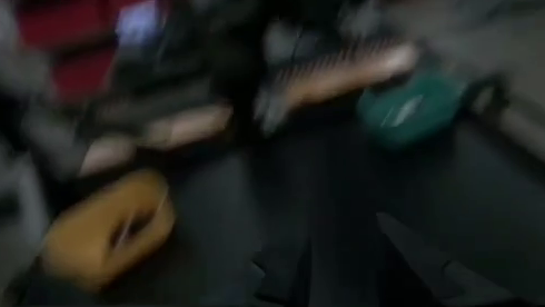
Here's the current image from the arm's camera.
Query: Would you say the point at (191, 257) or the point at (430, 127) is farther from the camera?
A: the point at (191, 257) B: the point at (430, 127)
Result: B
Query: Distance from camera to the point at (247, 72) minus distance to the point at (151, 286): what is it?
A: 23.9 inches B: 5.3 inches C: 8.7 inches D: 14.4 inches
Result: B
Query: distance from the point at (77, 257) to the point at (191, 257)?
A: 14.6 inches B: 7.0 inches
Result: B
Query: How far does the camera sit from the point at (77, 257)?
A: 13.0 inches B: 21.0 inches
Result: B
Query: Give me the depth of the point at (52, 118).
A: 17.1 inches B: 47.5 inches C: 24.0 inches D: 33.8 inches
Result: C
